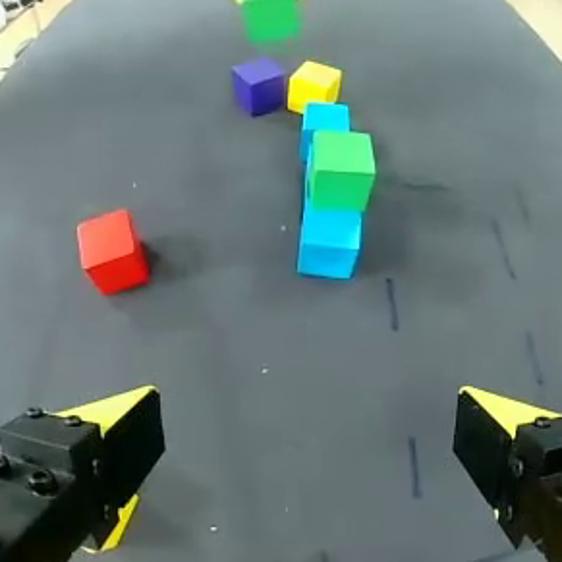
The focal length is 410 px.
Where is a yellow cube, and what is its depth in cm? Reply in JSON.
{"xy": [317, 82], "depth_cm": 27.8}
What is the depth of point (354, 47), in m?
0.371
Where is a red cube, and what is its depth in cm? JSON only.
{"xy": [111, 250], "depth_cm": 18.6}
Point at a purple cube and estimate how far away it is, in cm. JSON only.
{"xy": [261, 76], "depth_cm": 27.8}
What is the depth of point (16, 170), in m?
0.246
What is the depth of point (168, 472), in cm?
16.0
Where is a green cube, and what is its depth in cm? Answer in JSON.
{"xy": [338, 168], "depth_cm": 19.0}
